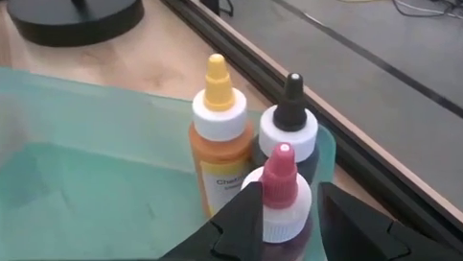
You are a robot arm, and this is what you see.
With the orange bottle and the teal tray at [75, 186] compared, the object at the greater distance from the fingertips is the teal tray.
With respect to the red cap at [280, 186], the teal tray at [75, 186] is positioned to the left in the frame.
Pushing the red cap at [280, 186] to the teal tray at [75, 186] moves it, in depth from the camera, farther
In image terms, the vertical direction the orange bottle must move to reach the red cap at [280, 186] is down.
